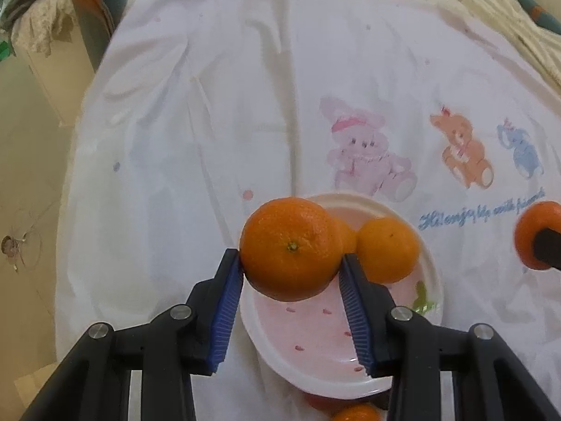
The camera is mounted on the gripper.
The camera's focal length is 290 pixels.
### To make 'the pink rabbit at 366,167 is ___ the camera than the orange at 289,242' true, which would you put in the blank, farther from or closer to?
farther from

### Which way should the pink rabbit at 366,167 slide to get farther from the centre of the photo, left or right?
right

